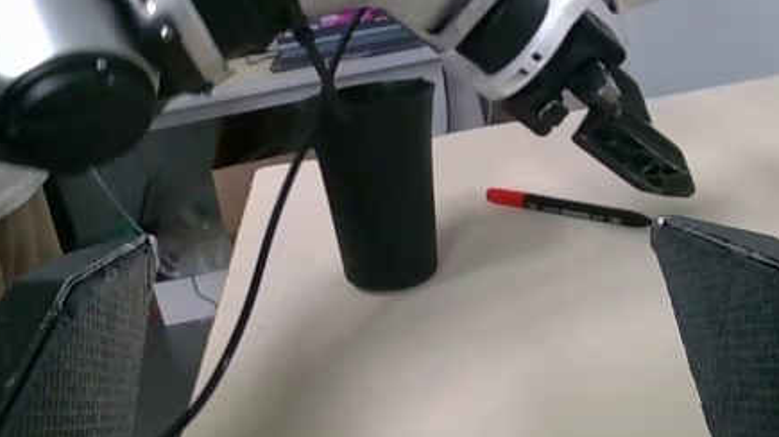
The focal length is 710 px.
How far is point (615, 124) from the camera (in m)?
0.390
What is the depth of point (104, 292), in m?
0.082
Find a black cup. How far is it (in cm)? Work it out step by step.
Location: (357, 160)
Edges: (325, 187), (432, 185)
Size in pixels = √((432 - 325)² + (187 - 185)²) = 107 px
True size ≈ 6.7 cm
Distance = focal length × true size / size in pixels = 710 × 6.7 / 107 = 44.5 cm
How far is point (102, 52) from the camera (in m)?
0.279
